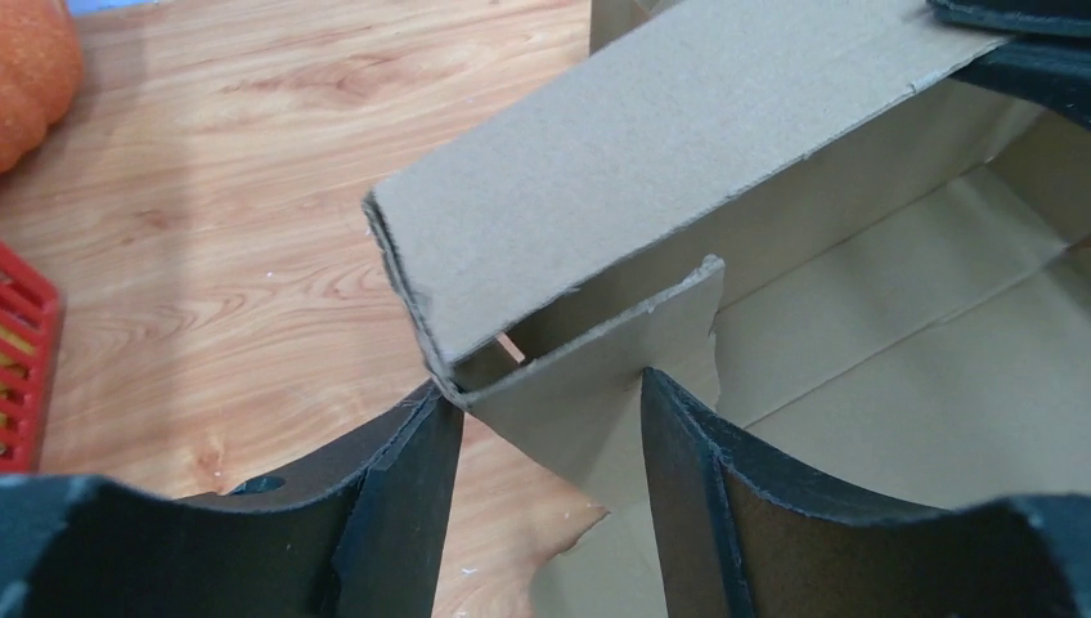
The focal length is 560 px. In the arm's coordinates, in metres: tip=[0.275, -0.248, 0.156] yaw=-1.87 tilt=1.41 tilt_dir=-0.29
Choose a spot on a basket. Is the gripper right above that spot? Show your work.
Basket: at (28, 292)
Where the gripper would land: (550, 379)
Offset right in the picture ≈ -0.293 m
Offset up in the picture ≈ 0.100 m
Picture right, in the arm's axes = (cos(yaw), sin(yaw)) = (cos(-1.87), sin(-1.87)) = (-0.295, -0.956)
Picture up, in the arm's axes = (-sin(yaw), cos(yaw)) = (0.956, -0.295)
Move = offset right × picture right + offset up × picture up = -0.293 × (-0.295, -0.956) + 0.100 × (0.956, -0.295) = (0.182, 0.251) m
Target = tip + move = (0.275, -0.248) + (0.182, 0.251) = (0.457, 0.003) m
Distance to move = √(0.182² + 0.251²) = 0.310 m
Lined up (within 0.02 m)? 0.310 ≥ 0.02, so no
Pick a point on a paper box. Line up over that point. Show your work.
Paper box: at (767, 215)
Where the gripper would land: (550, 379)
Offset right in the picture ≈ 0.091 m
Offset up in the picture ≈ 0.098 m
Picture right, in the arm's axes = (cos(yaw), sin(yaw)) = (cos(-1.87), sin(-1.87)) = (-0.295, -0.956)
Picture up, in the arm's axes = (-sin(yaw), cos(yaw)) = (0.956, -0.295)
Move = offset right × picture right + offset up × picture up = 0.091 × (-0.295, -0.956) + 0.098 × (0.956, -0.295) = (0.067, -0.116) m
Target = tip + move = (0.275, -0.248) + (0.067, -0.116) = (0.342, -0.364) m
Distance to move = √(0.067² + (-0.116)²) = 0.134 m
Lined up already (within 0.02 m)? 0.134 ≥ 0.02, so no
